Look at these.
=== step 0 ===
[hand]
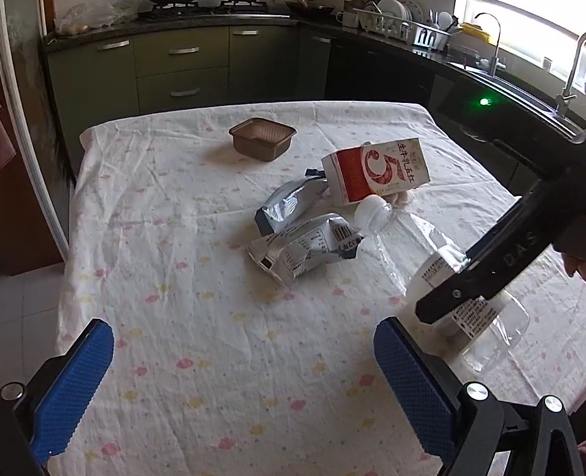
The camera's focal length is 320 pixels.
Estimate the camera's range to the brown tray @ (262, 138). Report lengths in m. 0.397 m
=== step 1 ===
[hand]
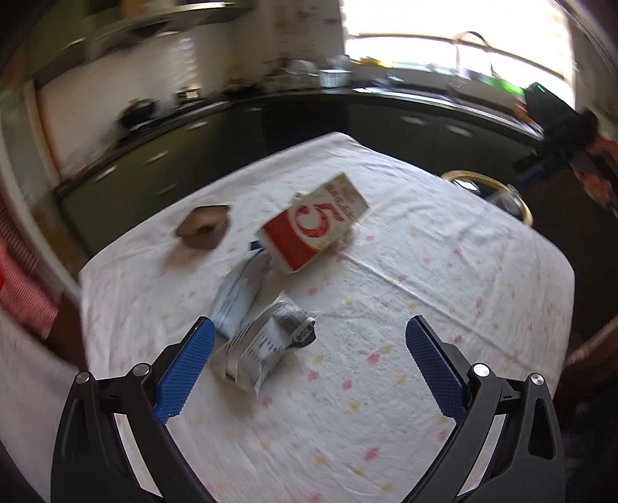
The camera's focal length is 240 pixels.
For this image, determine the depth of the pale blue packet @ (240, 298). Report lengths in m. 0.201 m
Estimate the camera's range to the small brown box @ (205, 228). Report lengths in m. 0.293 m
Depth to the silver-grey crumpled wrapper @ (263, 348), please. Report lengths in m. 0.158 m
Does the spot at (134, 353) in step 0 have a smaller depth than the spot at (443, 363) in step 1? no
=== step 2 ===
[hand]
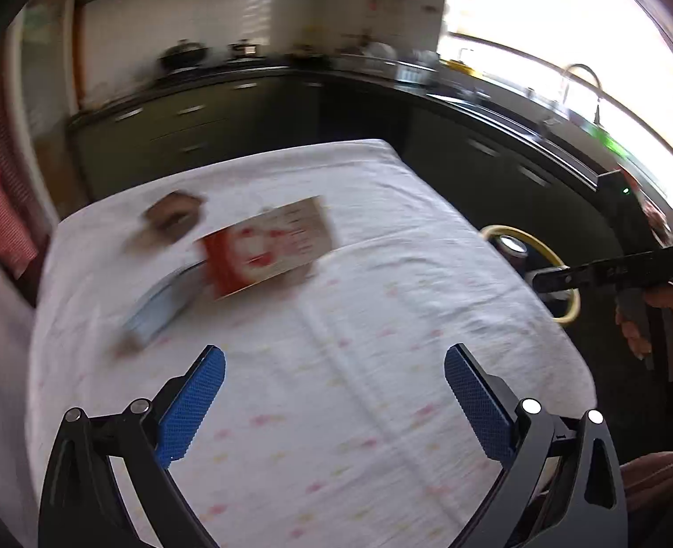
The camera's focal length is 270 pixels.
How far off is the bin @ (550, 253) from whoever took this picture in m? 0.425 m
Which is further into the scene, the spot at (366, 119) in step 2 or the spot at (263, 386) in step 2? the spot at (366, 119) in step 2
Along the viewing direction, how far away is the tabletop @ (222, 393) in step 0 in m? 0.179 m
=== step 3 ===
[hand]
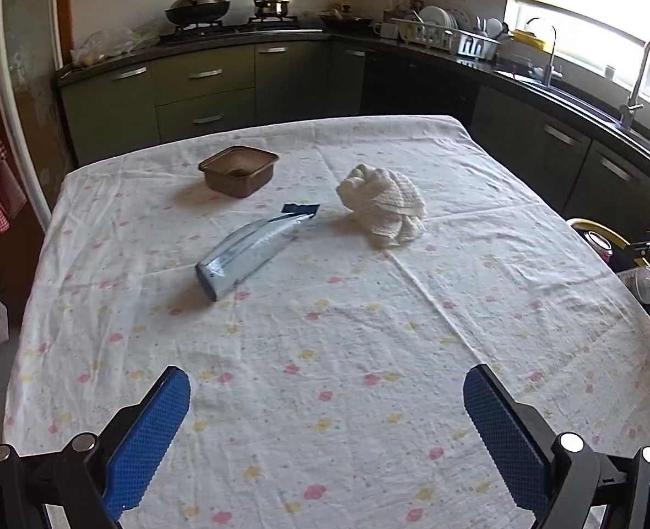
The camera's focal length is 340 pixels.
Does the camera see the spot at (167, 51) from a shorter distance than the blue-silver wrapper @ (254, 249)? no
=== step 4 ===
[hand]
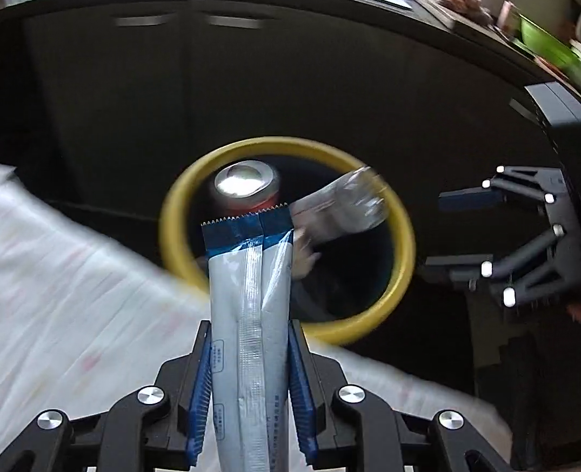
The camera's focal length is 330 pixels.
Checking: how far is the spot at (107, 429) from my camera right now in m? 0.056 m
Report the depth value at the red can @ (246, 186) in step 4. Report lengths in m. 0.322 m
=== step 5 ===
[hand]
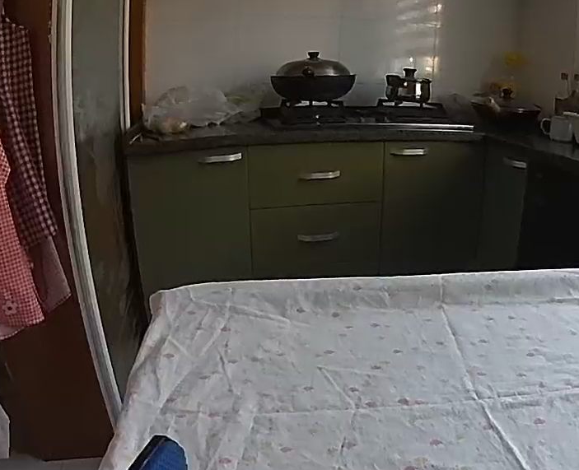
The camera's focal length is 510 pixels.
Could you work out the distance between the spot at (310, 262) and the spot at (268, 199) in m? 0.272 m
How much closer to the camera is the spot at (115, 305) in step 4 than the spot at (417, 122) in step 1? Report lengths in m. 0.546 m
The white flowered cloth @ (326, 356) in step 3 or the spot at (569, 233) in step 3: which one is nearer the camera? the white flowered cloth @ (326, 356) in step 3
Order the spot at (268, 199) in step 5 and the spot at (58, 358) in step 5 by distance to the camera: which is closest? the spot at (58, 358) in step 5
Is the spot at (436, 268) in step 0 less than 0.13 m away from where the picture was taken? no
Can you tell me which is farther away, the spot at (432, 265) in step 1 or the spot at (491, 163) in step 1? the spot at (491, 163) in step 1
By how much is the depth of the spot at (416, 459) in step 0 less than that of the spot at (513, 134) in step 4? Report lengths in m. 0.430 m
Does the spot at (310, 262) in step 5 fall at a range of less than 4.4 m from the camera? yes
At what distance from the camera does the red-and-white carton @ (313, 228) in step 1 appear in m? 0.222 m
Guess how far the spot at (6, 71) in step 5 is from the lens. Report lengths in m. 0.942 m
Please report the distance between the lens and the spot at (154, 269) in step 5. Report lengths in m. 1.711 m
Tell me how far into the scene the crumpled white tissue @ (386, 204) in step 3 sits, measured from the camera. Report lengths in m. 0.294 m
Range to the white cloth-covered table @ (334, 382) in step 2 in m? 0.193 m
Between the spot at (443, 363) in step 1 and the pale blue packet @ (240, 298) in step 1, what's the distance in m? 0.170 m
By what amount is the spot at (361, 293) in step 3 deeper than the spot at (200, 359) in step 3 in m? 0.050 m
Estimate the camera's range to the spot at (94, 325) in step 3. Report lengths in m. 0.206 m
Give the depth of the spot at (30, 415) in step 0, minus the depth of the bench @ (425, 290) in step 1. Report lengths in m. -0.157 m
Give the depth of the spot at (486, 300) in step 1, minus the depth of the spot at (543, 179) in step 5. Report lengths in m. -1.228 m
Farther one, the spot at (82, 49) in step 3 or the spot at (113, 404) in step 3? the spot at (82, 49) in step 3
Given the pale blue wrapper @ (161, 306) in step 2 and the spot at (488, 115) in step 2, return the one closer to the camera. the pale blue wrapper @ (161, 306) in step 2
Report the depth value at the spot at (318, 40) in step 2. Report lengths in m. 1.441 m
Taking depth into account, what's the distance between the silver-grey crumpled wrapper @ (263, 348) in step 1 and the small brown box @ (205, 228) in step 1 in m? 0.197 m
